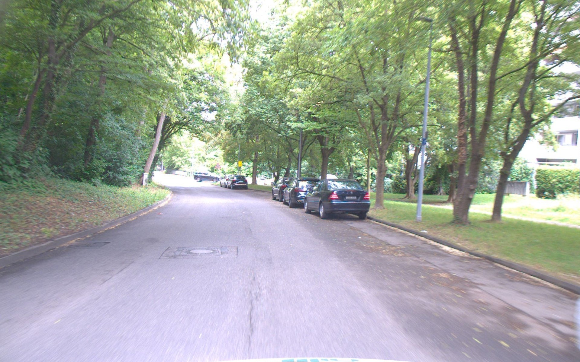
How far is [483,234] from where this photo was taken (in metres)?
11.8

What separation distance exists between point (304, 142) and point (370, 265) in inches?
1510

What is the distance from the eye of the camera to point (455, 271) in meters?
8.05

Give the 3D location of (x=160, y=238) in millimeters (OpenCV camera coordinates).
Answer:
(-3287, 1403, 11961)

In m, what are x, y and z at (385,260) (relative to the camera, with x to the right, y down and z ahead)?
(1.66, 1.44, 8.96)

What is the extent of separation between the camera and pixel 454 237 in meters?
11.9

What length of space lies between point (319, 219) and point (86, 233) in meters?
8.42

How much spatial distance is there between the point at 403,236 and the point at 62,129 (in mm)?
17801

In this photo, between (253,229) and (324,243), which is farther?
(253,229)

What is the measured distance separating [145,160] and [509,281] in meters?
29.5

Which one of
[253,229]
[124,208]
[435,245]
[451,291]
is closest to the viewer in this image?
[451,291]

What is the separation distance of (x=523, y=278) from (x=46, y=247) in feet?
28.2

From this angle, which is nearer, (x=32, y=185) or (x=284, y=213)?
(x=32, y=185)

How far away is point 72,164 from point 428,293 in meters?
25.8

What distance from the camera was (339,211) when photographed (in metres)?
17.0

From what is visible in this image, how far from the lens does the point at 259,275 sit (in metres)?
7.63

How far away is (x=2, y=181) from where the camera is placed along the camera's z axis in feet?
43.5

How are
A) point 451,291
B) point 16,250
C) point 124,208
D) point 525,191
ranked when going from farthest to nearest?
point 525,191 → point 124,208 → point 16,250 → point 451,291

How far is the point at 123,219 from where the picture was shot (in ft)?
51.6

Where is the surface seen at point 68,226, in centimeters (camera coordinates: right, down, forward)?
(-564, 115, 1217)

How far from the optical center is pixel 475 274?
775 cm

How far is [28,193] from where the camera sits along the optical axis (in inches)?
553

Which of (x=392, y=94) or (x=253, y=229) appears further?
(x=392, y=94)
